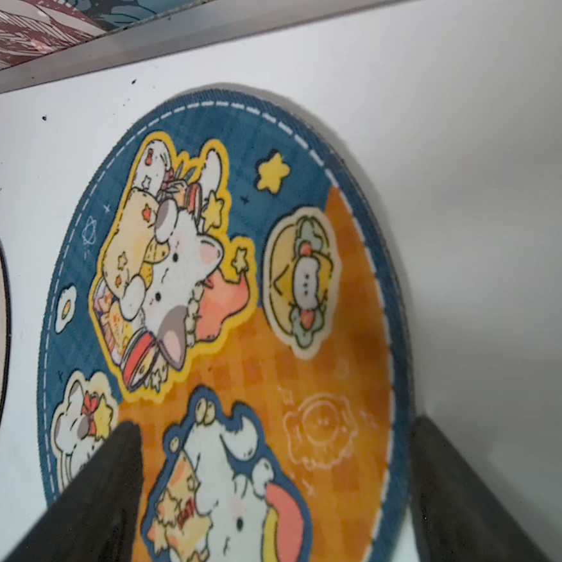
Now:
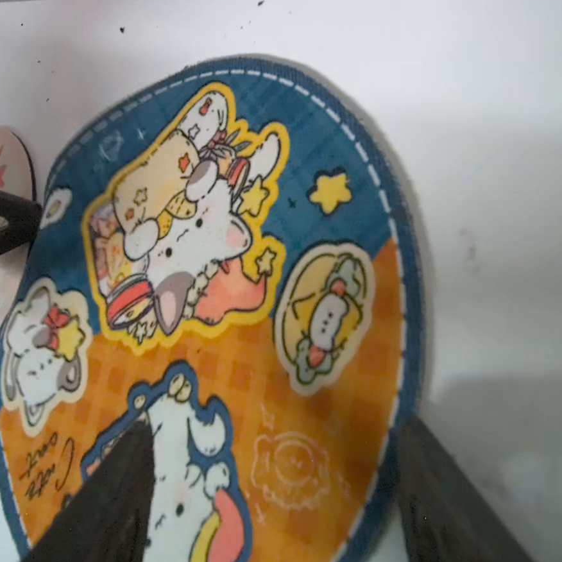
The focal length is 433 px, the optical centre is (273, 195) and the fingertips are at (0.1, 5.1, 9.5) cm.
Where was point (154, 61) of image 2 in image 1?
[98, 141]
